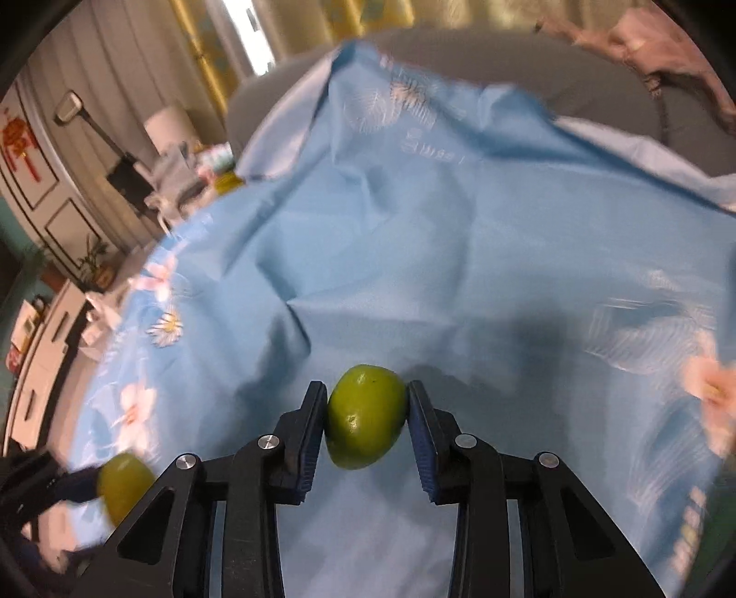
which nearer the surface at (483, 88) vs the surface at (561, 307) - the surface at (561, 307)
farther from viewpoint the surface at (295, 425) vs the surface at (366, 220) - the surface at (366, 220)
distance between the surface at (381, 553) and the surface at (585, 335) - 6 inches
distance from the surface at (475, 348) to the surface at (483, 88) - 12 inches
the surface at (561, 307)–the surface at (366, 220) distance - 7 inches
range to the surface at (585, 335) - 5 inches
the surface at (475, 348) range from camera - 6 inches
